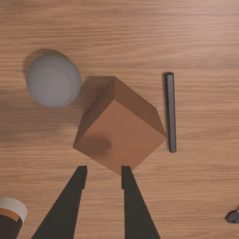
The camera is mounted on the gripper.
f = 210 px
How far away does the key near (238, 213) sit from the point where this was shot? (Unit: inches) Round it. Number only. -> 10
How far away does the ball near (53, 80) sit from the point where this was shot? (Unit: inches) Round it. Number only. -> 5
How far away does the point at (217, 119) sit from the point where this was shot? (Unit: inches) Round it. Number only. -> 8
How far away does the cube near (119, 128) sit from the point where this was shot? (Unit: inches) Round it. Number only. -> 6
How far away does the point at (112, 68) sit from the point where this was shot? (Unit: inches) Round it. Number only. -> 7
